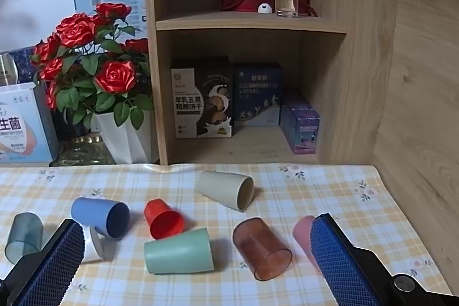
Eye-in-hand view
> Which side should I shove the blue cup near (110,218) from, left or right, so it slides out of the frame across the more distant side edge?
A: left B: right
A
> If the camera photo were rotated 360 degrees, which side of the green cup near (181,253) would the blue cup near (110,218) appear on: left or right?
A: right B: left
B
